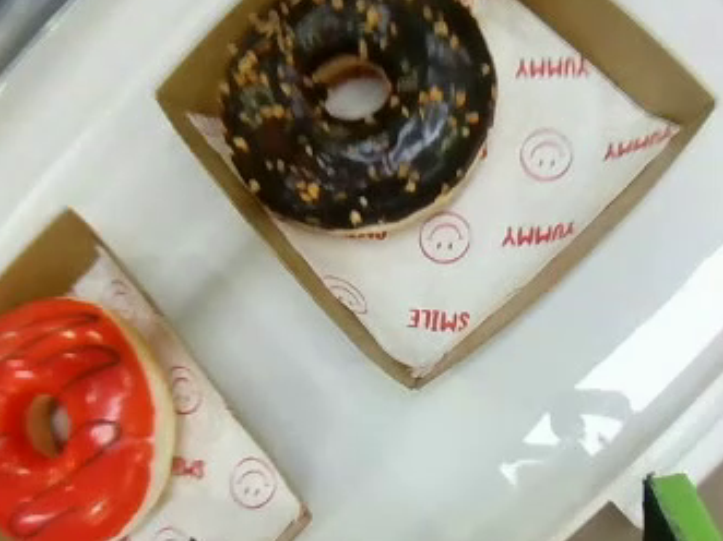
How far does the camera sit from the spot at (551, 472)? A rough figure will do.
25 cm
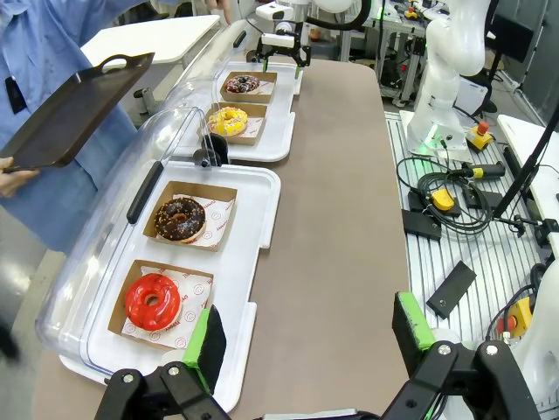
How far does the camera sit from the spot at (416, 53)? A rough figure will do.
203 cm
